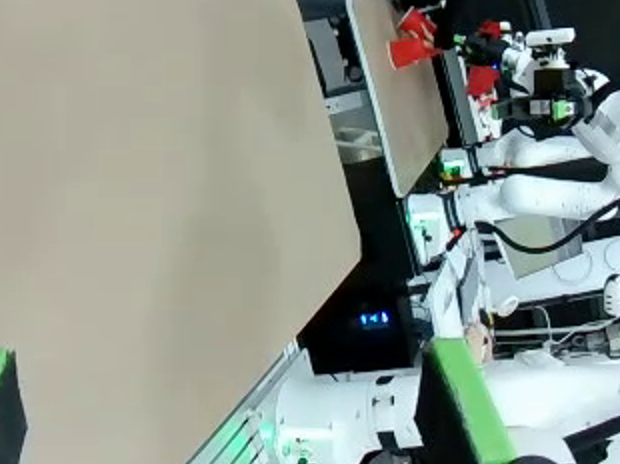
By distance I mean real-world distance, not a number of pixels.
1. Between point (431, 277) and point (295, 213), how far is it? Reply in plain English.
Estimated: 134.9cm.
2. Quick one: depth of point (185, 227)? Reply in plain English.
It's about 70.3cm away.
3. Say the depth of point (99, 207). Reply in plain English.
Estimated at 57.5cm.
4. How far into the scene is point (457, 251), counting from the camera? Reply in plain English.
I'd estimate 246.8cm.
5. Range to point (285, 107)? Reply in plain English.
101.7cm from the camera.
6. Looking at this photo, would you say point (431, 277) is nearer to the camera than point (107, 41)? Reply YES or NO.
NO
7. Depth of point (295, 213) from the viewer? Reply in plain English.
Somewhere near 97.7cm.
